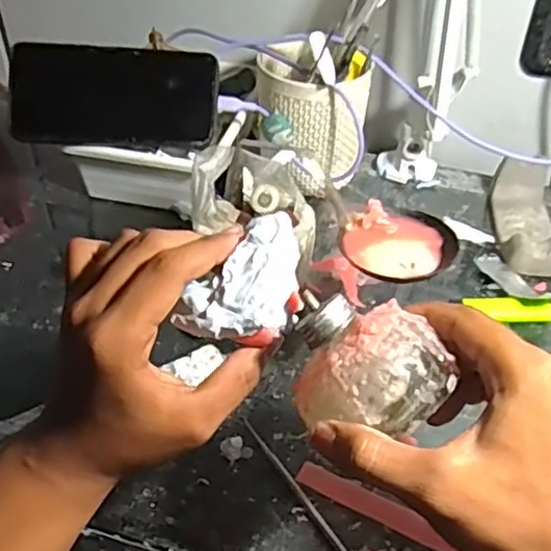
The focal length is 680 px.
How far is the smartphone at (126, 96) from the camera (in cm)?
55.8
